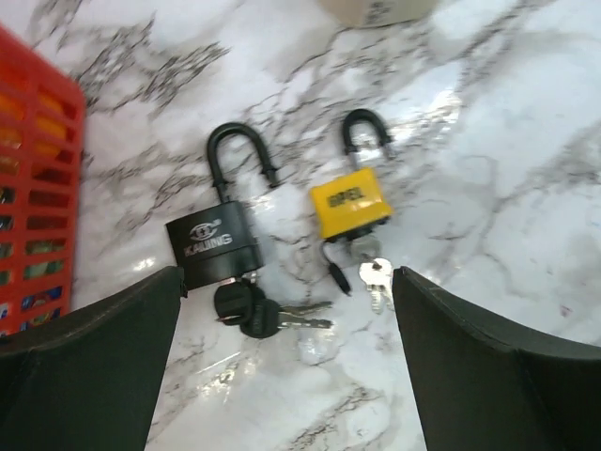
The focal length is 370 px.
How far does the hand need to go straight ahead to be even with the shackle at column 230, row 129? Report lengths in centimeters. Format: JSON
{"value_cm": 13.1}
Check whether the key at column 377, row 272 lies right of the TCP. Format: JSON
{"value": true}
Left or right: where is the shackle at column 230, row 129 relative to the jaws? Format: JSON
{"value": "left"}
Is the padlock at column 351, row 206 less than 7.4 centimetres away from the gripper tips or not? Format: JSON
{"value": false}
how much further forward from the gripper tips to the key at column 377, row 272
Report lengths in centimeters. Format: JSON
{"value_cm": 6.2}
